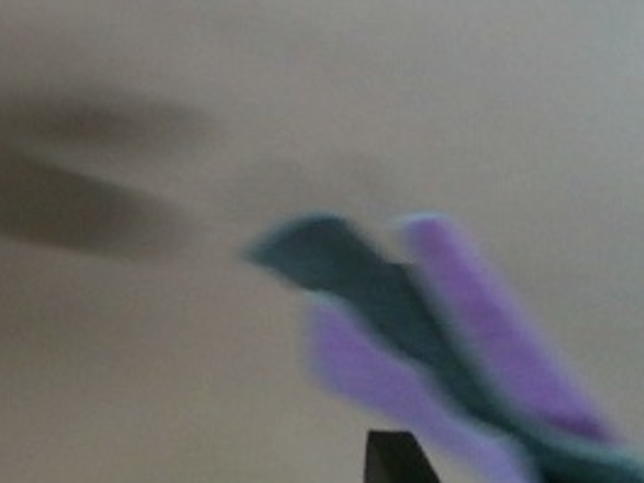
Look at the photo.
nearest pick (the towel at [457, 357], the point at [542, 130]) ... the towel at [457, 357]
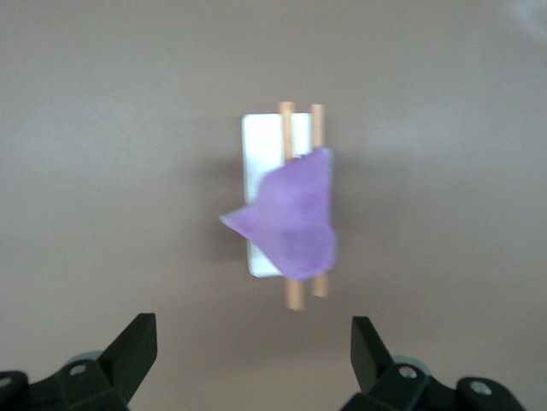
nearest pick (the point at [341, 95], the towel at [295, 219]) ... the towel at [295, 219]
